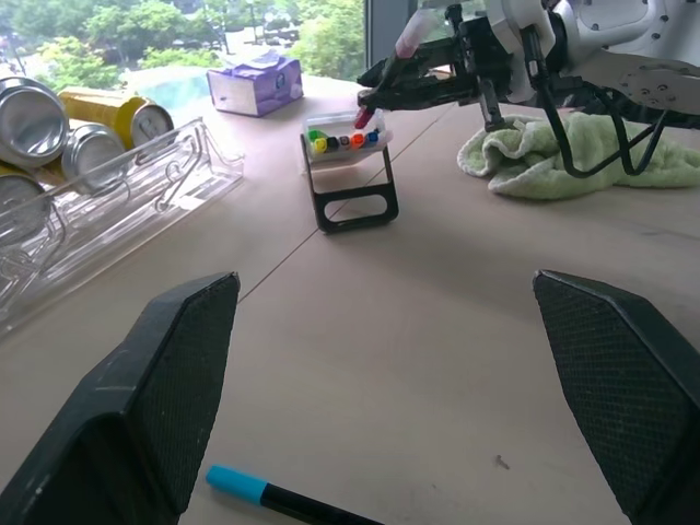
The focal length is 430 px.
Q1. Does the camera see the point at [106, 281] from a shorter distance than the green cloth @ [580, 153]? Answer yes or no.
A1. Yes.

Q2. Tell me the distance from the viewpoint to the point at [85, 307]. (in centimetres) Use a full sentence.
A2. The z-distance from the camera to the point at [85, 307] is 33.0 cm.

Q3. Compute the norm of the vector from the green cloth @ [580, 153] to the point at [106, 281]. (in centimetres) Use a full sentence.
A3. From the green cloth @ [580, 153] to the point at [106, 281] it is 46.9 cm.

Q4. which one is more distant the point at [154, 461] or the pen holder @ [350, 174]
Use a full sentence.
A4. Of the point at [154, 461] and the pen holder @ [350, 174], the one sitting further away is the pen holder @ [350, 174].

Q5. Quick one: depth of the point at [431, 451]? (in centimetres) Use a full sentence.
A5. Measured from the camera, the point at [431, 451] is 23.6 cm away.

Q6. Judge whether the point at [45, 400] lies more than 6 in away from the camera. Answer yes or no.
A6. Yes.

